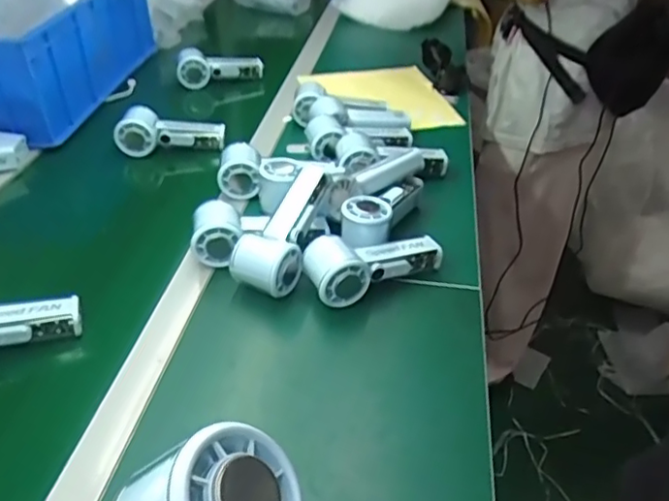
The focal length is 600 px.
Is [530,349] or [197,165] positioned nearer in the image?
[197,165]

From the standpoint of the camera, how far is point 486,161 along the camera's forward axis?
1205 mm

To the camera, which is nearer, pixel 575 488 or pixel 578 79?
pixel 578 79

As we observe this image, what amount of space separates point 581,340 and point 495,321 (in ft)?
1.558

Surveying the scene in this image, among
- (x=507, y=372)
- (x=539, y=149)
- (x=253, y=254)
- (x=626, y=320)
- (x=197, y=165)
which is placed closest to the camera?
(x=253, y=254)

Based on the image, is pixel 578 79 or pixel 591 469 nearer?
pixel 578 79

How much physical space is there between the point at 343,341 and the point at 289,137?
1.851 feet

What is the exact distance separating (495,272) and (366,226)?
656 millimetres

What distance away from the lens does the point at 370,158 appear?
0.812m

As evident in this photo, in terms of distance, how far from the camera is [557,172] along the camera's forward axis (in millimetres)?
1106

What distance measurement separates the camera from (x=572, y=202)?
1.191 meters

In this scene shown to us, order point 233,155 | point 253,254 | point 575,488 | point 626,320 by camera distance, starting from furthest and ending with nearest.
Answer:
point 626,320 > point 575,488 > point 233,155 > point 253,254

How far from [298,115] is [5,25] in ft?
1.873

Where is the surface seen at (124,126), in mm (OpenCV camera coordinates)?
(-313, -185, 900)

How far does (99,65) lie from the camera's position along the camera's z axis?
3.484 feet

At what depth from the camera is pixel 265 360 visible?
57.0cm

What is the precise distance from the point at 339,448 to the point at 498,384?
1096 millimetres

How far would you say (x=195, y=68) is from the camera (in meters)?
1.143

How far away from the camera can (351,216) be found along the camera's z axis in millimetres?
670

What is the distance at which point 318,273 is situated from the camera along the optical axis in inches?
25.36

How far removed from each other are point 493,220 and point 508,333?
0.341m

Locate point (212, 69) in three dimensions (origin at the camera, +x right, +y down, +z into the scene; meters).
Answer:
(-0.233, -0.347, 1.155)

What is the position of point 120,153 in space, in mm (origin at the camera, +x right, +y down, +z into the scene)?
(-332, -151, 939)
